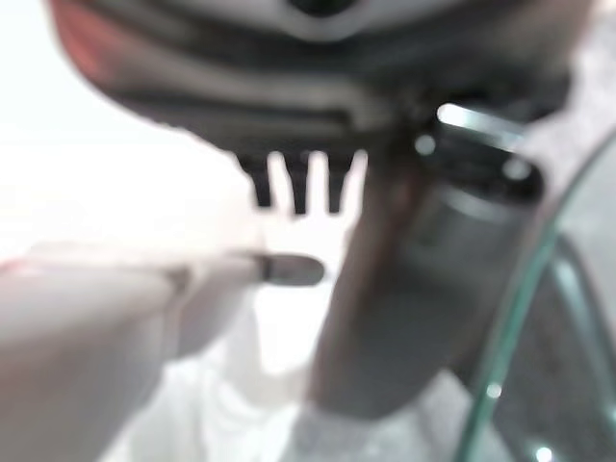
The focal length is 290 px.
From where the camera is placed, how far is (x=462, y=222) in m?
0.049

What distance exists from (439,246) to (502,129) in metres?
0.023

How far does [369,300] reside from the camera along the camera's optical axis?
0.064 meters

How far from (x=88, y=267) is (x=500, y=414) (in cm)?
22.4

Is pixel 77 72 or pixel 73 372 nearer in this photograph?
pixel 77 72

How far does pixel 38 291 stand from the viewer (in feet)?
0.369

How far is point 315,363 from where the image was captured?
0.087 metres

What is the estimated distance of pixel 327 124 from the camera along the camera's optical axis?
0.055m

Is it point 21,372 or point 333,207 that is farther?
point 333,207

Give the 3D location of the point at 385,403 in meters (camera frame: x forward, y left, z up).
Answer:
(0.078, -0.017, -0.043)

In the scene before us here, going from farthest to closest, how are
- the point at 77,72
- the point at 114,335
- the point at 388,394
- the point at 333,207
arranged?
the point at 333,207 > the point at 114,335 > the point at 388,394 > the point at 77,72

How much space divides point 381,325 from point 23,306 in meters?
0.120

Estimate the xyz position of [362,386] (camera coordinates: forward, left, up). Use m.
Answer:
(0.077, -0.011, -0.038)

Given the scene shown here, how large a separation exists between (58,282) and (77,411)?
6.2cm

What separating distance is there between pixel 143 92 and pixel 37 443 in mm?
96

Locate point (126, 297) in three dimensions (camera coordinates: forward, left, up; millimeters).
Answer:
(138, 93, -26)

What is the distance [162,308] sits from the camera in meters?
0.158

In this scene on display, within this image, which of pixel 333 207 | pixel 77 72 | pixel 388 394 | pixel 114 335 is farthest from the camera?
pixel 333 207

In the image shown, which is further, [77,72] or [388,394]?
[388,394]

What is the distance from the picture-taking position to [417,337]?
2.51 inches

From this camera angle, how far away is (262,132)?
0.199 ft

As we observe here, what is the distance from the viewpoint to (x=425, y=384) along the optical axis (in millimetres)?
72

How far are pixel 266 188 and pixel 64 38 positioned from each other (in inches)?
5.72
